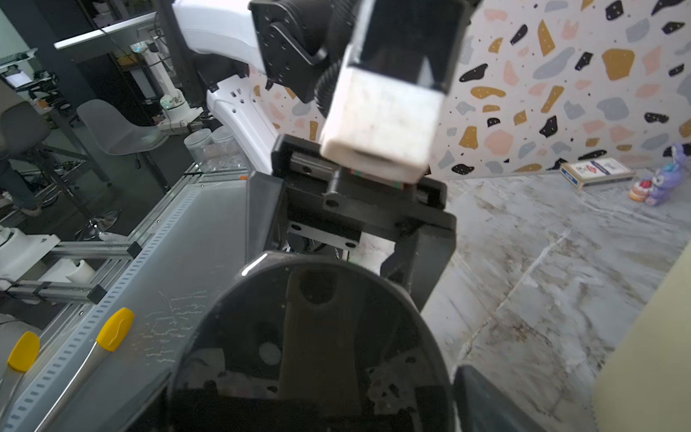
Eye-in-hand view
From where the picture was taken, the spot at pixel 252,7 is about 25 centimeters away.
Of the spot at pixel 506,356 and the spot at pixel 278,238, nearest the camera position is the spot at pixel 278,238.
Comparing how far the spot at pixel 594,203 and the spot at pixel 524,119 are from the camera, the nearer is the spot at pixel 594,203.
